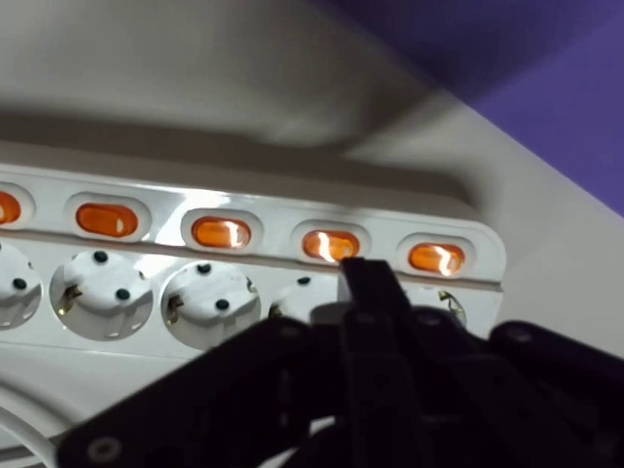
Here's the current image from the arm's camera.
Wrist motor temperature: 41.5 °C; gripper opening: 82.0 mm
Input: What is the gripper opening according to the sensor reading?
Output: The gripper opening reads 82.0 mm.
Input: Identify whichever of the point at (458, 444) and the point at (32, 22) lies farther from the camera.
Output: The point at (32, 22) sits farther back.
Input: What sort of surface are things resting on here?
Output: A plain, light-coloured flat surface
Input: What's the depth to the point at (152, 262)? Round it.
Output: Depth: 0.21 meters.
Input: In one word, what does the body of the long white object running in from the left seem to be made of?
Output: Plastic
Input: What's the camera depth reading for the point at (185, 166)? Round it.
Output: Close to 0.23 meters.
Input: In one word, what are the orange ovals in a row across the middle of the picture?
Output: Switches
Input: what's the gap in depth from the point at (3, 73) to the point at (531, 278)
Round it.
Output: The point at (531, 278) is 0.07 meters farther back.
